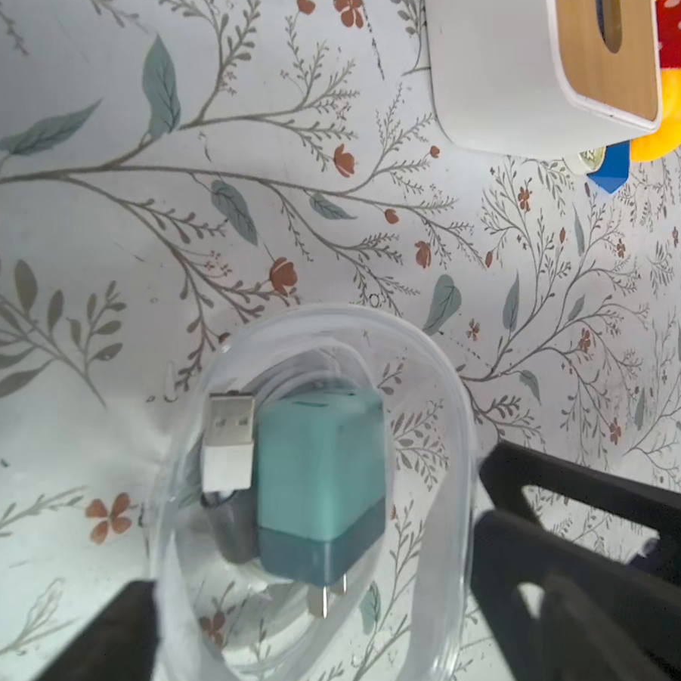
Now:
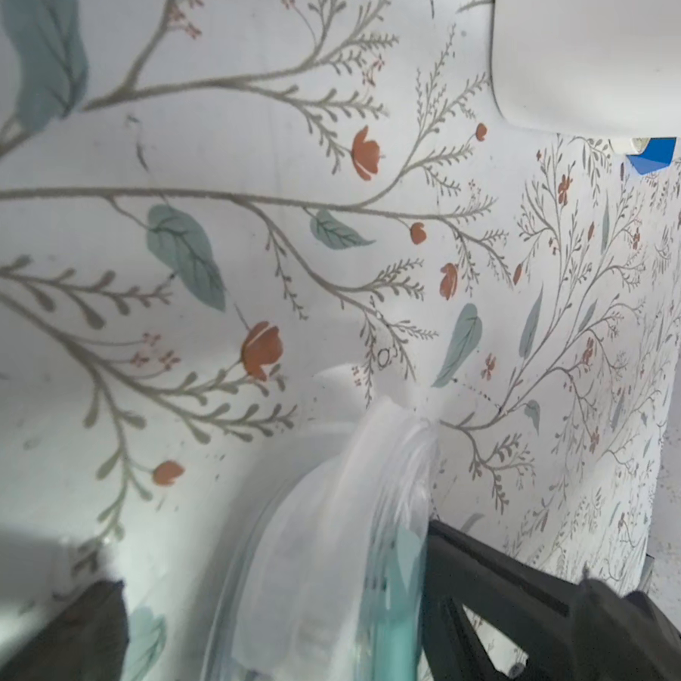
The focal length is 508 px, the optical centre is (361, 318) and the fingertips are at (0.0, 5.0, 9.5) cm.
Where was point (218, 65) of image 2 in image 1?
[246, 108]
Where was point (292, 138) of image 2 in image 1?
[293, 149]
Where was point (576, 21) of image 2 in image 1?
[484, 70]
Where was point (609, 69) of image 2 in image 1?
[514, 97]
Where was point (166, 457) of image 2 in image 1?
[226, 330]
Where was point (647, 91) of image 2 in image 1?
[539, 104]
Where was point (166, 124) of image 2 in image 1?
[219, 138]
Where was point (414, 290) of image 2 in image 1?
[394, 256]
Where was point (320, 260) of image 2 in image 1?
[319, 225]
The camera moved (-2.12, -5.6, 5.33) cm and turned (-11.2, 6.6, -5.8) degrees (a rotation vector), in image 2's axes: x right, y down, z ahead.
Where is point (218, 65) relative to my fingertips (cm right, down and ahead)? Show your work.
In image 1: (246, 108)
Lens distortion: small, but non-square pixels can throw off triangulation
Estimated depth ≈ 9.2 cm
Right of the camera ≈ -2.6 cm
Down from the camera ≈ -4.3 cm
From the fingertips = (right, down, depth) − fingertips = (-2.6, -4.3, 9.2) − (0.0, 5.0, 9.5) = (-2.6, -9.3, -0.3) cm
Is that point where the fingertips would close? no
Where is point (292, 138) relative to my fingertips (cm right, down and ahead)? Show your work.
In image 1: (293, 149)
Lens distortion: small
Without the rotation = (293, 149) rotated by (11.2, -6.6, 5.8) degrees = (248, 14)
Parallax in y = 14 − 138 = -124 px
Pixels from centre = 14 − 318 = -304 px
Depth = (focal length × move down − pixels from centre × move ahead) ÷ parallax = (508 × (-5.6) − (-304) × 5.33) ÷ (-124) = (-2844.8 − (-1620.32)) ÷ (-124) = -1224.48 ÷ (-124) = 9.9 cm
Right of the camera ≈ -1.3 cm
Down from the camera ≈ -3.3 cm
From the fingertips = (right, down, depth) − fingertips = (-1.3, -3.3, 9.9) − (0.0, 5.0, 9.5) = (-1.3, -8.3, 0.4) cm
Is that point where the fingertips would close? no
